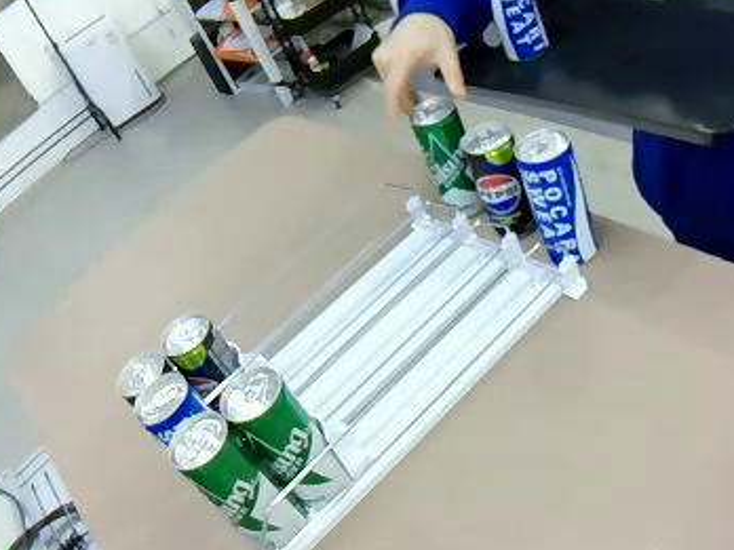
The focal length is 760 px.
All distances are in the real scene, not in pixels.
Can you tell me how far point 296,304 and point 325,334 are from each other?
8.9 cm

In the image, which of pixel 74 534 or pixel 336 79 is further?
pixel 336 79

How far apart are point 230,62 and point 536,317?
3383 mm

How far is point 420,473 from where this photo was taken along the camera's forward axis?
620mm

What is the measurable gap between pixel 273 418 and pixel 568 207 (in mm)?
324

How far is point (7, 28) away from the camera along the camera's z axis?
12.657 feet

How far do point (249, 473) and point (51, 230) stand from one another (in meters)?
3.38

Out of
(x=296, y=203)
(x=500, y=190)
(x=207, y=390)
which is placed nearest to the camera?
(x=207, y=390)

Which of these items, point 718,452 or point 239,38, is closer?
point 718,452

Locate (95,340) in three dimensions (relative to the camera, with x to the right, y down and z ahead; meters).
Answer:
(-0.365, 0.082, 0.985)

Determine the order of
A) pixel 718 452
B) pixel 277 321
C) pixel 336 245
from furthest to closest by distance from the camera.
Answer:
pixel 336 245, pixel 277 321, pixel 718 452

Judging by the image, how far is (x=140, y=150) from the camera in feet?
12.44

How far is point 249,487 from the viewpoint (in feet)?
1.83

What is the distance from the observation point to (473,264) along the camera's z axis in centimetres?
77.5

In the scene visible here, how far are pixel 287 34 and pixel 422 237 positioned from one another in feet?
8.05

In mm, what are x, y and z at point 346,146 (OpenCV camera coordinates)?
(-30, -181, 1072)

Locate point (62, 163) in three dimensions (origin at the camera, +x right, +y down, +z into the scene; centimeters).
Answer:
(-178.1, -66.7, 422.2)

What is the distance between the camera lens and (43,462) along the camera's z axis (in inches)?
42.82

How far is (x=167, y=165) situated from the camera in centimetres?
349.6

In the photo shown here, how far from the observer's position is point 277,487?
0.58 metres

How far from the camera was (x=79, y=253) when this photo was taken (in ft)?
10.64

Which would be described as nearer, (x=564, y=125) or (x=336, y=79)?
(x=564, y=125)

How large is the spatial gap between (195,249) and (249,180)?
145 mm
